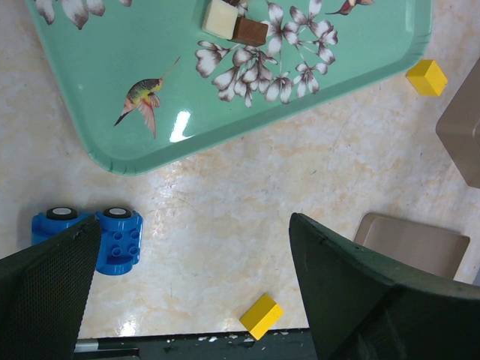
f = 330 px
To approach the yellow block at (263, 314) from its side facing toward the gripper, should you come in from the left or right, in the camera's view?
Left.
Moving the tray at (347, 48) which way, left or right, would make it more off-centre in the picture?
Right.
Suppose a sheet of paper hides the photo's right half. Would most of the tray at (347, 48) be hidden?
Yes.
If this picture were rotated 90 degrees clockwise, which of the brown chocolate cube at (250, 30) or the yellow block at (263, 314) would be further left?
The yellow block.
